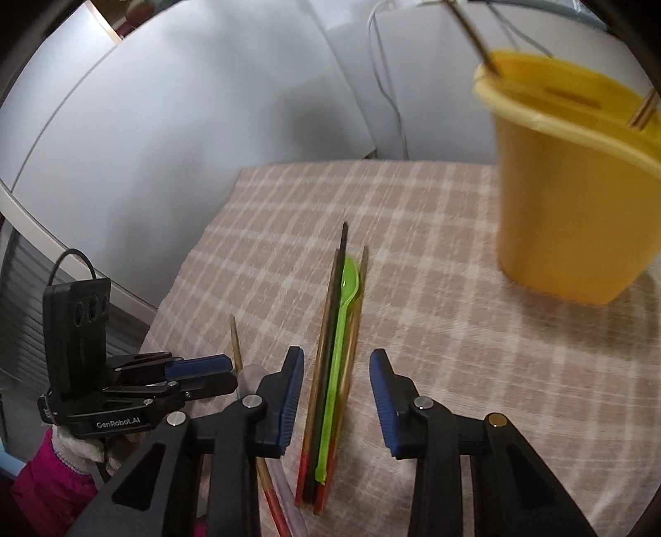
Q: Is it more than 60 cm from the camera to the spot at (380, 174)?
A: no
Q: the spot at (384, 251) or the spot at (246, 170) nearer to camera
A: the spot at (384, 251)
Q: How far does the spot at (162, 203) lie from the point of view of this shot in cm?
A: around 36.1 cm
